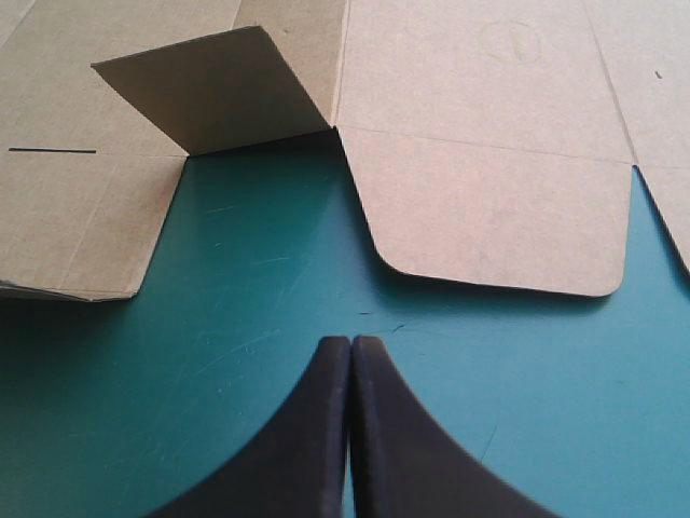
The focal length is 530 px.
What depth does the camera see point 214,31 at, in cm? Round it. Answer in a sentence.
From the viewpoint of this photo, point 214,31 is 43cm away.

Which one is more in the foreground, point 537,448 or point 196,262? Answer in a sentence.
Of point 537,448 and point 196,262, the lower depth value goes to point 537,448.

So is point 116,121 further from the camera than 20cm, would you say?
yes

Checking: how far is point 74,469 from my camera right now, in cm? Round it. Answer in a sentence.
The depth at point 74,469 is 23cm.

